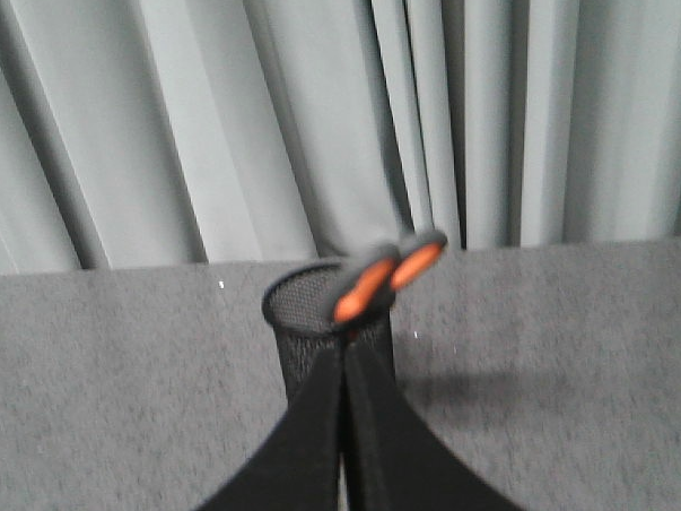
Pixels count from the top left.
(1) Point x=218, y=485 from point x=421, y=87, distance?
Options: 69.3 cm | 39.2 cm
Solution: 39.2 cm
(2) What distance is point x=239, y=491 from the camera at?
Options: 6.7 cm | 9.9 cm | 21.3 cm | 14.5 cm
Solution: 6.7 cm
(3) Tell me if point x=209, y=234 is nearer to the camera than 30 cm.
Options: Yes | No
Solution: No
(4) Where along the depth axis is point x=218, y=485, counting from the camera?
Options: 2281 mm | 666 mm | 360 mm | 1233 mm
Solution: 360 mm
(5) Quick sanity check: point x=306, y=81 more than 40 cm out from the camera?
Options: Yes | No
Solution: Yes
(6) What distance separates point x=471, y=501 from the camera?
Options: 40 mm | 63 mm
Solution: 63 mm
